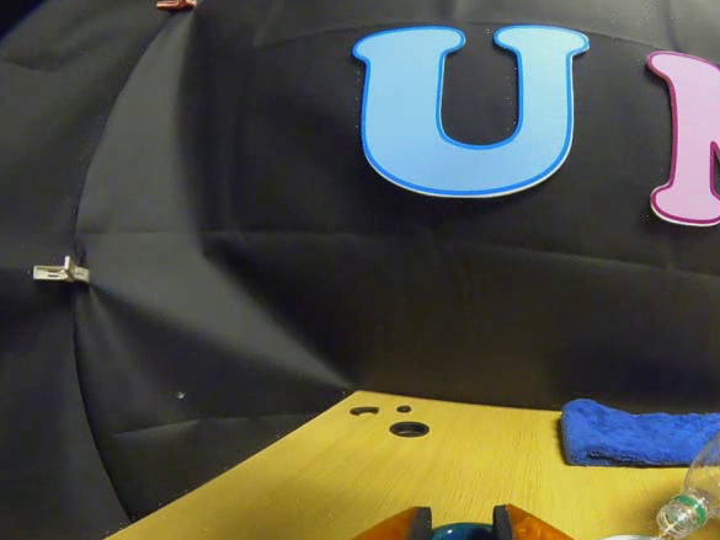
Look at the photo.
lens-to-point (177, 379) distance: 61 centimetres.
depth at point (254, 142): 59 centimetres.
d(point (655, 402), point (699, 336)): 13 centimetres.
